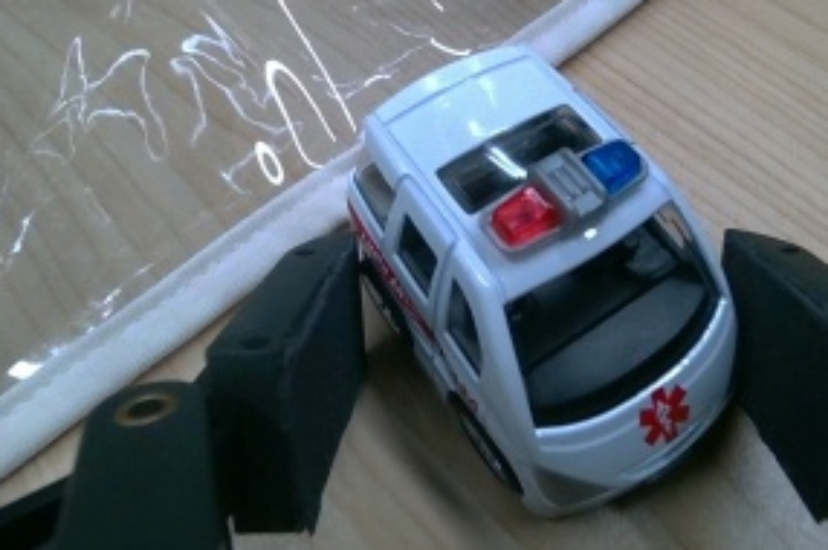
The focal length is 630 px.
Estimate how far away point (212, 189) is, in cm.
12.5
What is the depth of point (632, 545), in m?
0.09
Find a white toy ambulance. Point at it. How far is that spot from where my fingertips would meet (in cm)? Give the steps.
Where the fingertips would meet: pixel (538, 267), depth ≈ 11.2 cm
White toy ambulance: pixel (542, 276), depth ≈ 7.2 cm
Ahead = object depth − fingertip depth = 7.2 − 11.2 = -4.0 cm
Right of the fingertips ≈ -0.3 cm
Down from the fingertips ≈ -0.1 cm
Distance = √(ahead² + right² + down²) = √((-4.0)² + (-0.3)² + (-0.1)²) = 4.0 cm
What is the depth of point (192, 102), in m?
0.14
